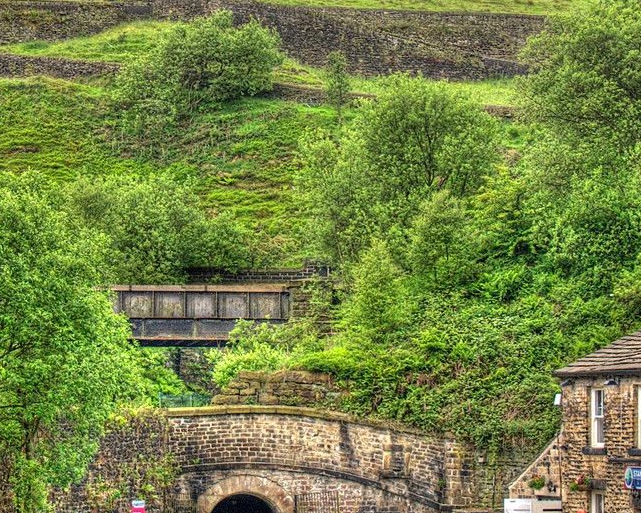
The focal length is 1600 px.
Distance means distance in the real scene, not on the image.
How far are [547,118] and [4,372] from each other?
2277cm

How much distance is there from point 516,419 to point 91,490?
1118cm

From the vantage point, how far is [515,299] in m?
46.6

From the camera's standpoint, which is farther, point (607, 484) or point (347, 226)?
point (347, 226)

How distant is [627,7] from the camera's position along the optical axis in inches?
1951

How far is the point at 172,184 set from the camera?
6766 centimetres

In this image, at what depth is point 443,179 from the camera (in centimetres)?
5734

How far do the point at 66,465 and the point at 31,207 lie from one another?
5637 millimetres

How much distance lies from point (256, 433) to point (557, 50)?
1585 centimetres

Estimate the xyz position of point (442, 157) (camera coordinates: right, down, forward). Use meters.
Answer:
(4.31, -3.50, 56.41)

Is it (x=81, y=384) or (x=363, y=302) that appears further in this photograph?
(x=363, y=302)

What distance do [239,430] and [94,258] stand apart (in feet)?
31.7

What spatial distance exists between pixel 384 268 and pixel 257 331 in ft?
24.8

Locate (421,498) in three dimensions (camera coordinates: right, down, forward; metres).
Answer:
(2.71, 6.49, 43.05)

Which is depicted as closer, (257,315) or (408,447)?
(408,447)

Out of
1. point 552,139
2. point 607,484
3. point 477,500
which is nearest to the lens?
point 607,484

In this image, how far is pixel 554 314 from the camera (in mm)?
43782

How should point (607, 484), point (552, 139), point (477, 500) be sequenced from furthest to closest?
point (552, 139) > point (477, 500) > point (607, 484)

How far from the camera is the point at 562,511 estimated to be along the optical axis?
3620 centimetres

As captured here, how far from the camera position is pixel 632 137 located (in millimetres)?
47951

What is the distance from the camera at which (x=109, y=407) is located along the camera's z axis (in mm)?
35491

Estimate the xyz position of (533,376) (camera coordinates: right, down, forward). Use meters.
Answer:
(5.62, 3.16, 42.23)

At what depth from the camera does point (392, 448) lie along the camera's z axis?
4352 cm
